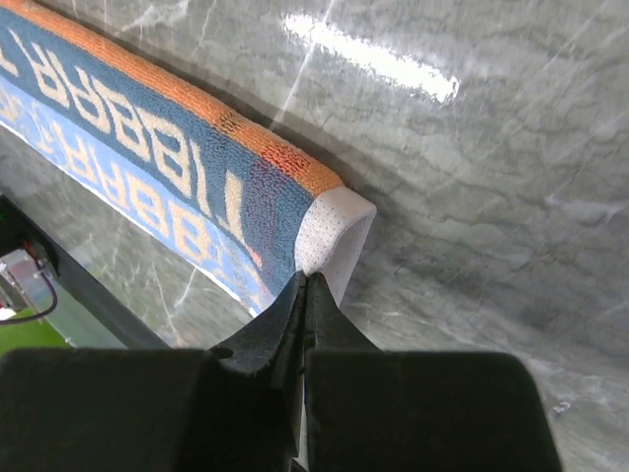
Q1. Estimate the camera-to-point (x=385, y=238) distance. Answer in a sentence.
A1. Point (x=385, y=238) lies at roughly 152 mm from the camera.

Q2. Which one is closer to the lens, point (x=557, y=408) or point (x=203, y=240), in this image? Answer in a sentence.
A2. Of point (x=557, y=408) and point (x=203, y=240), the camera is closer to point (x=557, y=408).

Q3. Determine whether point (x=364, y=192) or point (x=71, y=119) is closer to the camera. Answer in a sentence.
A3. Of point (x=364, y=192) and point (x=71, y=119), the camera is closer to point (x=364, y=192).

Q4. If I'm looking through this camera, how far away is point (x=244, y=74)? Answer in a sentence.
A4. The depth of point (x=244, y=74) is 153 mm.

